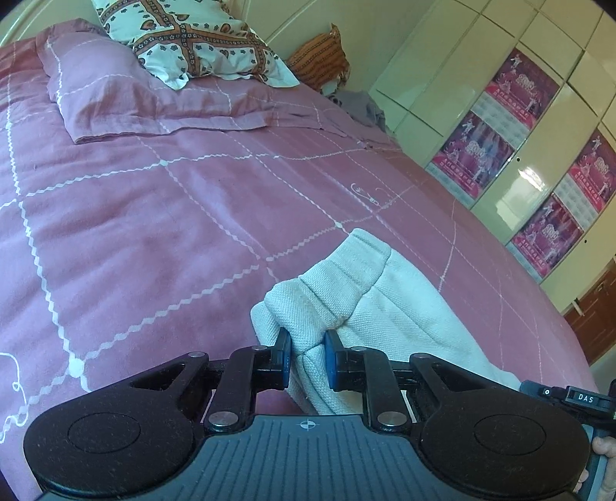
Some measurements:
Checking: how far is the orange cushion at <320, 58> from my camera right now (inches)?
Approximately 31.8 in.
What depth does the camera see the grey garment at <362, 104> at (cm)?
Approximately 103.8 cm.
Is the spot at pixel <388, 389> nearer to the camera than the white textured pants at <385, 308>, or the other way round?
The spot at pixel <388, 389>.
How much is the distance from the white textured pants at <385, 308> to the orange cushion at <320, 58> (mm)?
Approximately 973 mm.
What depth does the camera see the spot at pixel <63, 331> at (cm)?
Approximately 10.2 cm.
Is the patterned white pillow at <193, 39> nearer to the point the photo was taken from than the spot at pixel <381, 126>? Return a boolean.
True
